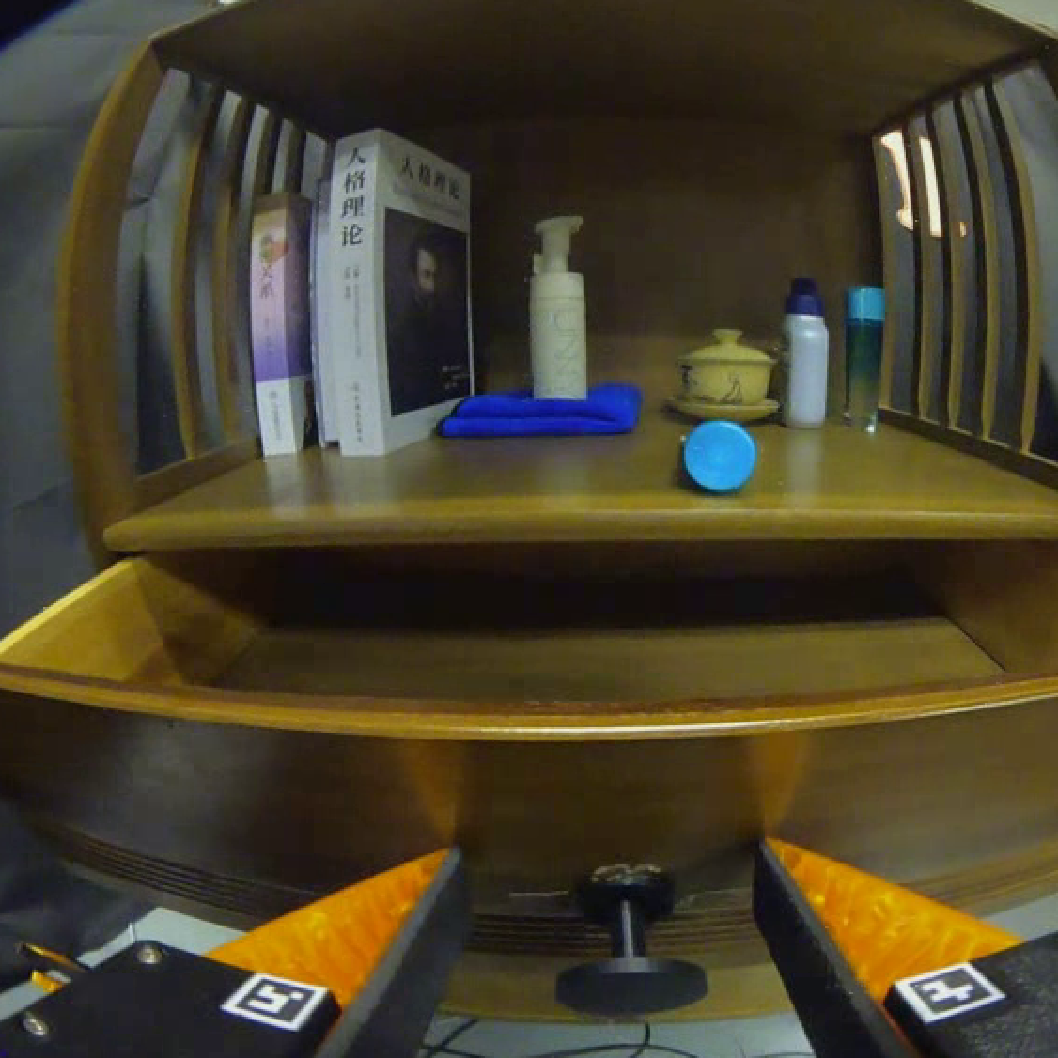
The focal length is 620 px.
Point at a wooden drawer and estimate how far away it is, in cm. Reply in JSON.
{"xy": [604, 718], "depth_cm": 11.9}
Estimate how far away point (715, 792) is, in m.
0.123
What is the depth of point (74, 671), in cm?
20.0
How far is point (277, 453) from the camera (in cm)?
39.7
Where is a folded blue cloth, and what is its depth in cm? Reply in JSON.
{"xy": [542, 412], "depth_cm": 40.5}
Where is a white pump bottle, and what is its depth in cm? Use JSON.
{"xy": [559, 314], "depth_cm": 42.2}
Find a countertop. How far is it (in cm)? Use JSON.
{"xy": [435, 502], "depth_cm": 25.4}
